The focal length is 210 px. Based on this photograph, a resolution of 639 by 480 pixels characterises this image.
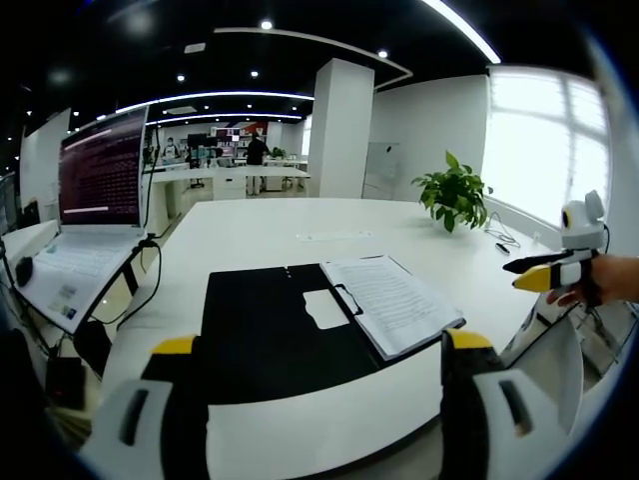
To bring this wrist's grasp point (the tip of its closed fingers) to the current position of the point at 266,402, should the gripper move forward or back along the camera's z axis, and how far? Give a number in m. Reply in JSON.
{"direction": "forward", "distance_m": 0.082}

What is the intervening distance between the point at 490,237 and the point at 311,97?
523.4 cm

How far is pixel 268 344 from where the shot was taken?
11.34 inches

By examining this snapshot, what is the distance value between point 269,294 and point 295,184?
199.18 inches

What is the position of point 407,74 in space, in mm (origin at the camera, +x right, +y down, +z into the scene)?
(1460, -2802, 2528)

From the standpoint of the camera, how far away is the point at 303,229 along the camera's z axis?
753mm

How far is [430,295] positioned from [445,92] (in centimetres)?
330.8

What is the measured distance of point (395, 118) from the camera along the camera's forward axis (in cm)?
322.5

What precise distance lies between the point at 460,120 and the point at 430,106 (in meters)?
0.647

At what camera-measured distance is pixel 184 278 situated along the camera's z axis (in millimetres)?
404

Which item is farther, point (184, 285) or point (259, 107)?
point (259, 107)

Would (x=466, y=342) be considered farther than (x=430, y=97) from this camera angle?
No

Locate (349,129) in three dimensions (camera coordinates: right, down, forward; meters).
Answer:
(0.411, -1.615, 2.774)

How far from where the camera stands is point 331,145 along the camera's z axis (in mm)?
2788

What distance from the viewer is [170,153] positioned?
13.191 feet

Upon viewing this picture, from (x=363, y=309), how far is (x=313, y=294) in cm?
10.9

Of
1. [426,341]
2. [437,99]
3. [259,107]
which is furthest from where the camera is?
[259,107]

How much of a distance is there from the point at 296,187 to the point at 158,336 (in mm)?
5128

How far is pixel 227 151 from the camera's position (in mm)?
4368

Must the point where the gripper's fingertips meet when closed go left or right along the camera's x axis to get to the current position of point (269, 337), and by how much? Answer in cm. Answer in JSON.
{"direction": "left", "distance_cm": 8.7}

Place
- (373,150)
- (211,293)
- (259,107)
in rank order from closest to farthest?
(211,293) → (373,150) → (259,107)

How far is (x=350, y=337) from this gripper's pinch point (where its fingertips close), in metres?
0.230

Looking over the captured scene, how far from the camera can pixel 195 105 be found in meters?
4.487

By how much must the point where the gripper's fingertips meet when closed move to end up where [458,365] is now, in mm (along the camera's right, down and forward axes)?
(48, -11, -59)

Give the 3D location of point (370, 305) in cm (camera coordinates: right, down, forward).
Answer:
(9.4, 12.6, 38.1)

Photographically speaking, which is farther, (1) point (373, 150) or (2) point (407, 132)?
(1) point (373, 150)

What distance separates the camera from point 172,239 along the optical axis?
57.6 centimetres
